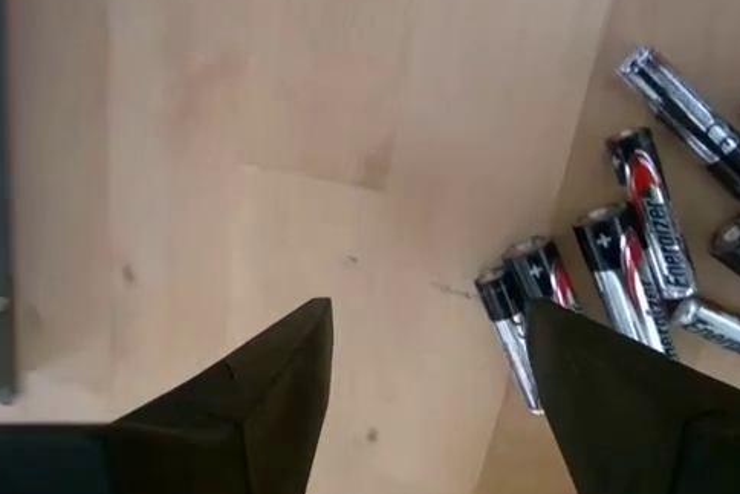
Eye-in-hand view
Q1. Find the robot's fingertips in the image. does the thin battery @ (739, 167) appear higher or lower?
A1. higher

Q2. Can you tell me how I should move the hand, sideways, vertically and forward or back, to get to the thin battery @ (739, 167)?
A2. 6.8 cm to the right, then 3.2 cm up, then 1.3 cm forward

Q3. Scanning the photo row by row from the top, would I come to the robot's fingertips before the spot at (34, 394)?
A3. yes

